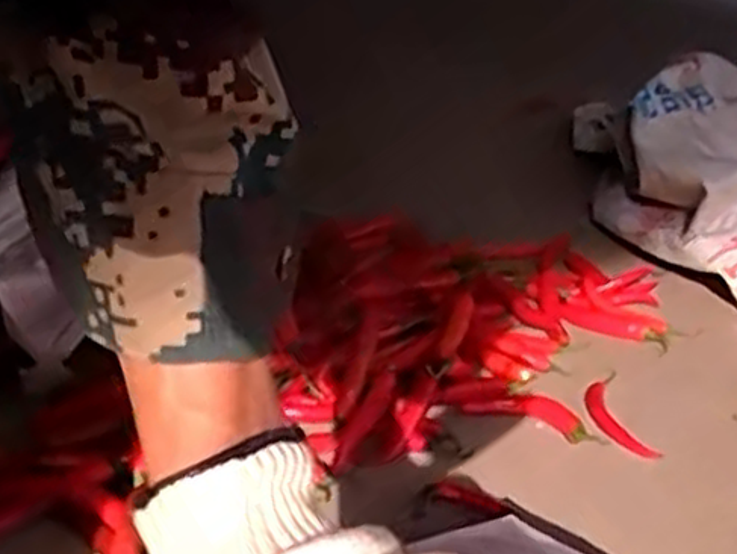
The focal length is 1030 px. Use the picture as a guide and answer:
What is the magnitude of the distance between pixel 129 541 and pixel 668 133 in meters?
0.799

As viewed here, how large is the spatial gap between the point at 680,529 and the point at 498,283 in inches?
15.02

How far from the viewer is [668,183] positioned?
3.781ft

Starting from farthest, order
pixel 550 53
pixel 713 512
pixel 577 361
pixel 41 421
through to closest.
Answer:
pixel 550 53 → pixel 577 361 → pixel 41 421 → pixel 713 512

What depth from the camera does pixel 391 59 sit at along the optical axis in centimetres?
161.3

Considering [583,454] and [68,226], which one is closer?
[68,226]

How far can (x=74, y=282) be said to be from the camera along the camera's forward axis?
1.253 feet

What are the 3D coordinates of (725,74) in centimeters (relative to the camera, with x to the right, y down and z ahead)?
(46.4, -26.2, 133.0)

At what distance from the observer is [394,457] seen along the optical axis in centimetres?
86.0

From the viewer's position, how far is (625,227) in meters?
1.224

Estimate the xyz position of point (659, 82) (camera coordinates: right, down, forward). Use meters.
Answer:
(0.364, -0.243, 1.286)

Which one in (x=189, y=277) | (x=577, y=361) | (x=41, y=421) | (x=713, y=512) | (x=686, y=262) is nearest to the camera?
(x=189, y=277)

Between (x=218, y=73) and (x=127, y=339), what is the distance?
9.7cm

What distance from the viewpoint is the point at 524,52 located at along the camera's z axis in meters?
1.470

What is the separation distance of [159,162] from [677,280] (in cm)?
93.2

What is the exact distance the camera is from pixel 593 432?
0.888 meters

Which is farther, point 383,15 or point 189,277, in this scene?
point 383,15

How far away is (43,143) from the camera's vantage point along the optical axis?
1.204 ft

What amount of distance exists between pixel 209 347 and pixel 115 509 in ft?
1.425

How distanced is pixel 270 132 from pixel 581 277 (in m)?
0.782

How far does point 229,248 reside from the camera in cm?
35.8

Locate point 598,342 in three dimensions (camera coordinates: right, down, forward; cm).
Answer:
(22.8, 6.5, 100.5)
